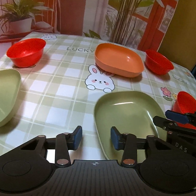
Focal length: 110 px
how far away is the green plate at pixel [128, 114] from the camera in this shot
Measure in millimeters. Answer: Around 200 millimeters.
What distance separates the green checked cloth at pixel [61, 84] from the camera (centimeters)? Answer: Around 22.7 centimeters.
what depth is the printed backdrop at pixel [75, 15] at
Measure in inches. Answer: Around 15.3 inches.
